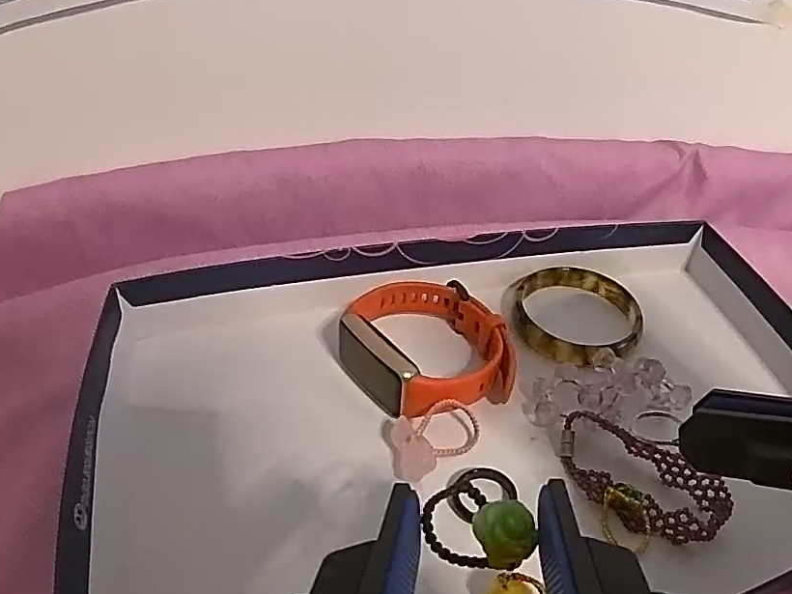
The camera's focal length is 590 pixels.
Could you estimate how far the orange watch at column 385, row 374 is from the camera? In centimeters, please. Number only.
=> 21.0
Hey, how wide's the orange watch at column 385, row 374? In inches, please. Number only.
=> 2.6
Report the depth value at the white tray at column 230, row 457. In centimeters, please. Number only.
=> 19.7
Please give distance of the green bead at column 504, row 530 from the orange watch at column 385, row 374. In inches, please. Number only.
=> 4.0
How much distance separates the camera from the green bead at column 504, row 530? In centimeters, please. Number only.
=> 12.0
